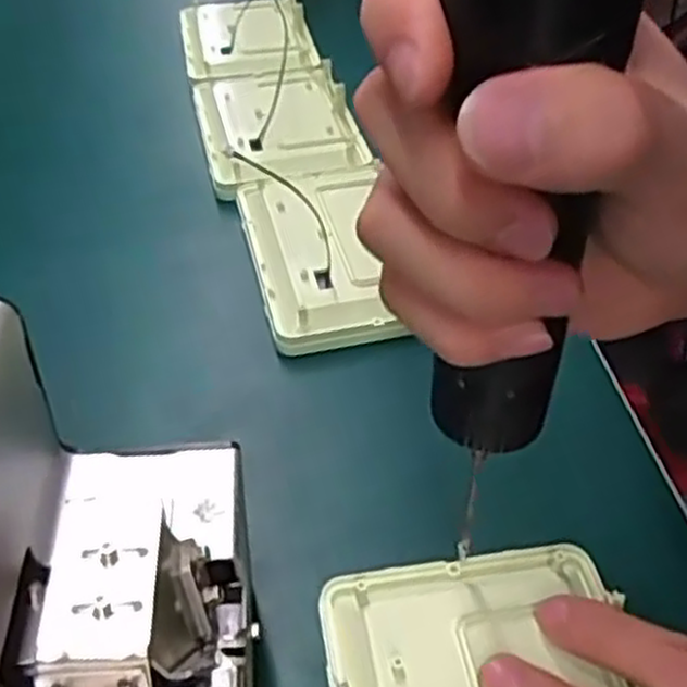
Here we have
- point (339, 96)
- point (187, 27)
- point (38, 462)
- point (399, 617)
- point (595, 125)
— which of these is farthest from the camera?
point (187, 27)

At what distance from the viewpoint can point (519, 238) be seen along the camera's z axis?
18.4cm

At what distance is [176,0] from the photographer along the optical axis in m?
0.758

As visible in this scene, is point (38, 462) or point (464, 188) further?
point (38, 462)

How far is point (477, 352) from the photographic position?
207 mm

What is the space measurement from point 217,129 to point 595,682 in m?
0.378

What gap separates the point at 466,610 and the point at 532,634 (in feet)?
0.072

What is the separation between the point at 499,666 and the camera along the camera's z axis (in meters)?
0.278

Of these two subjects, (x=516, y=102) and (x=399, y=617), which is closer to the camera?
(x=516, y=102)

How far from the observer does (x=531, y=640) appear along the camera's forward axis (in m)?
0.293

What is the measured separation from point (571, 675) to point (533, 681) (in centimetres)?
2.0

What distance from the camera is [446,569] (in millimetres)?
316

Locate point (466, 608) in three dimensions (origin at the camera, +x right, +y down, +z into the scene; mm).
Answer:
(42, 88, 301)

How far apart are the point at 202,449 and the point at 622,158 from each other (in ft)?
0.524

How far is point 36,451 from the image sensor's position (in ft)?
0.844

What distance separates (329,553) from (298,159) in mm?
258

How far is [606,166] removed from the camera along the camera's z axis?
0.161 m

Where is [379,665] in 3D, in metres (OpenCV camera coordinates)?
(0.011, 0.102, 0.285)

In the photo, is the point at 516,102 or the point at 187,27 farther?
the point at 187,27

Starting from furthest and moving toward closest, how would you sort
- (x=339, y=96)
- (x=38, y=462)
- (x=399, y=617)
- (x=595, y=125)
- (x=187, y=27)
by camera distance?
(x=187, y=27)
(x=339, y=96)
(x=399, y=617)
(x=38, y=462)
(x=595, y=125)

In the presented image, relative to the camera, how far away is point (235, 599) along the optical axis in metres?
0.242

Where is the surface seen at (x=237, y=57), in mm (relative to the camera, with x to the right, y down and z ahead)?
(-79, -213, 595)
